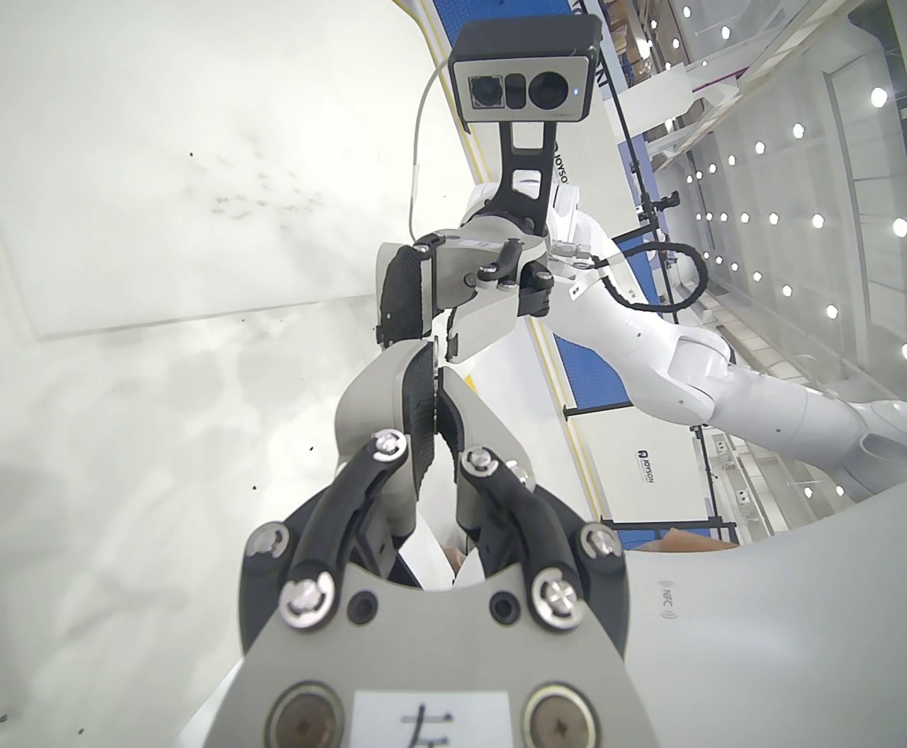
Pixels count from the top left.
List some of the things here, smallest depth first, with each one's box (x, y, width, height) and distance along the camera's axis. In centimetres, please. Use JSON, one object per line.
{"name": "black silver depth camera", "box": [449, 14, 153, 109], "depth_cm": 14.1}
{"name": "white barrier panel", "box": [0, 0, 473, 335], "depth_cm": 18.8}
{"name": "white barrier panel", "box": [471, 94, 168, 143], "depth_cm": 255.7}
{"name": "white barrier panel", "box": [574, 407, 135, 115], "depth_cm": 331.7}
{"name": "brown cardboard box", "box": [611, 25, 16, 31], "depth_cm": 443.5}

